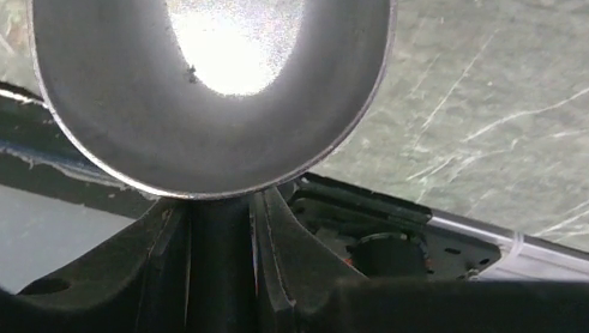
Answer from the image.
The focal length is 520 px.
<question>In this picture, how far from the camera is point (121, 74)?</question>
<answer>Point (121, 74) sits about 12.6 cm away.</answer>
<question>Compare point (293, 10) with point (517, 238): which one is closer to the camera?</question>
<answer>Pretty sure it's point (293, 10).</answer>
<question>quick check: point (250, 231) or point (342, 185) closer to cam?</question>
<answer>Closer: point (250, 231)</answer>
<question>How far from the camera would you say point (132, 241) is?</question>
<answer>The camera is 9.4 cm from point (132, 241).</answer>
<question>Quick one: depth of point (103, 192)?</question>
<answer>It's about 43.7 cm away.</answer>
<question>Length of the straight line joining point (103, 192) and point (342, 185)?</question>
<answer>20.2 cm or so.</answer>
